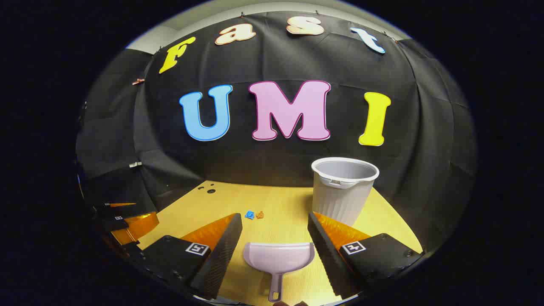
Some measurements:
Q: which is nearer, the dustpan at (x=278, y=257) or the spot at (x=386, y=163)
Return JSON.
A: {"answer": "dustpan at (x=278, y=257)"}
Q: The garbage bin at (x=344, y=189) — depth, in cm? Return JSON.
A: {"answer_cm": 31}
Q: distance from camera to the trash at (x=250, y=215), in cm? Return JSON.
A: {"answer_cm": 49}
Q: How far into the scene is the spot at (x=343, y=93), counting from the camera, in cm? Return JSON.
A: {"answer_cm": 51}
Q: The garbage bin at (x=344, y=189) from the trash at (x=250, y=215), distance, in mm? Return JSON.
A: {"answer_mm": 366}
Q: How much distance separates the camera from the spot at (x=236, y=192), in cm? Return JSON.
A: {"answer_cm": 70}
